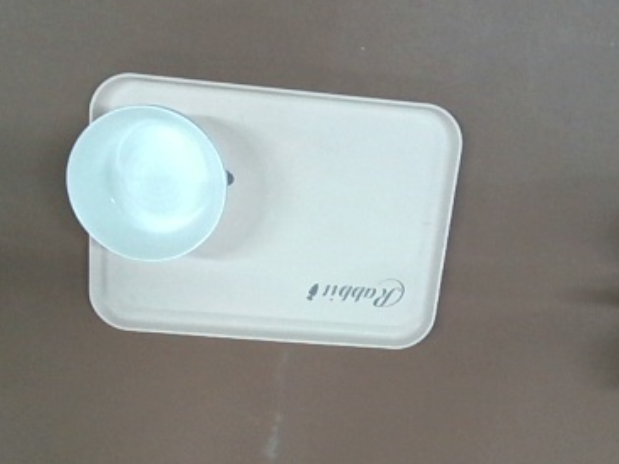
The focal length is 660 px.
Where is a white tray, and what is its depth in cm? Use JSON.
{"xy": [324, 252], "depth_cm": 57.8}
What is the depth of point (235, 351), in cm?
60.2
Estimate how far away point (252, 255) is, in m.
0.575
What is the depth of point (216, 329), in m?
0.592
